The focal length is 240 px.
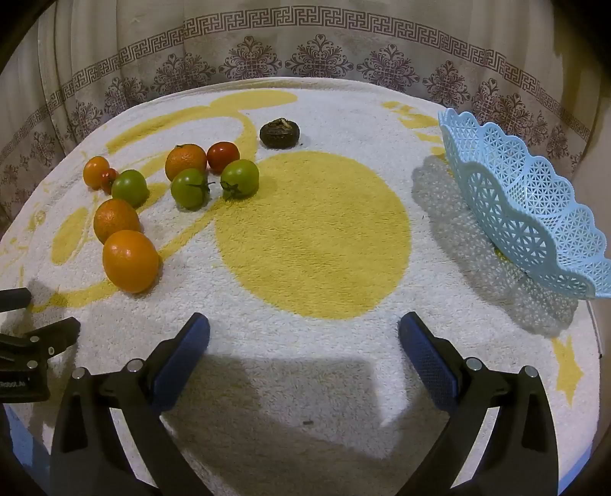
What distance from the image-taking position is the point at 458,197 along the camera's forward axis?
0.533ft

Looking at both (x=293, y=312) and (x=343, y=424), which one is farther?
(x=293, y=312)

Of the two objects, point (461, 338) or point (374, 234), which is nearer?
point (461, 338)

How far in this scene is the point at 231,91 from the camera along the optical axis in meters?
0.358

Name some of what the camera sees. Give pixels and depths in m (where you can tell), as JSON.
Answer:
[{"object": "fruits", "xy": [130, 260], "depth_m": 0.103}, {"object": "towel", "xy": [305, 381], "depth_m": 0.093}, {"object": "blue basket", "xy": [534, 213]}]

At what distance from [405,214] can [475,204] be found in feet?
0.170

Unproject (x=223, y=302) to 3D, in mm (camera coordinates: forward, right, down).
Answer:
(116, -42, 28)

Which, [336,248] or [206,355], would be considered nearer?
[206,355]

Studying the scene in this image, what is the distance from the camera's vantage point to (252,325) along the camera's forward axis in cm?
10.9

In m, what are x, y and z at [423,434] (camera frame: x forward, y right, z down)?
(0.072, 0.056, 0.085)

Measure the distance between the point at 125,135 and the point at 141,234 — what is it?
0.898ft

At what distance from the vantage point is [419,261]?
0.129 m

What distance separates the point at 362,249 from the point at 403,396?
0.281ft

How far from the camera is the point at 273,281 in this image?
12.4 centimetres

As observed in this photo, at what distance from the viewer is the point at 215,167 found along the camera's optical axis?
7.09 inches

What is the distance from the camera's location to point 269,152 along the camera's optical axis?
8.12 inches

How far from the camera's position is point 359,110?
270 mm

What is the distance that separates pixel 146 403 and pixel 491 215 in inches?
6.62
